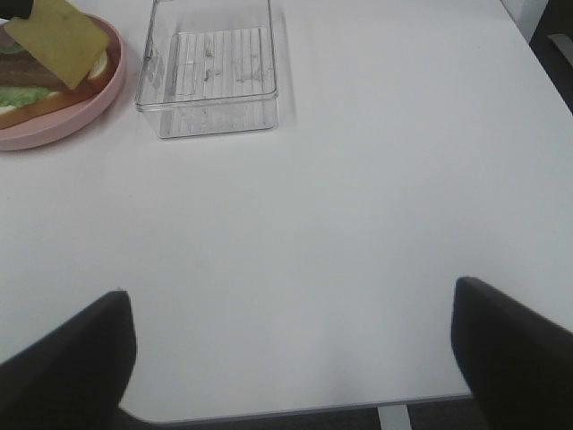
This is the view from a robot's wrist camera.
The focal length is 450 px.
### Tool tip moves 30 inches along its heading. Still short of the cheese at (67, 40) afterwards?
Nope.

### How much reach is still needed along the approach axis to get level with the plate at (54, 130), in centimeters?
33.3 centimeters.

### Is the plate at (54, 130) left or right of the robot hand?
Left.

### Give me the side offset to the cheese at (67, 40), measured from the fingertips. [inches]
8.4 inches to the left.

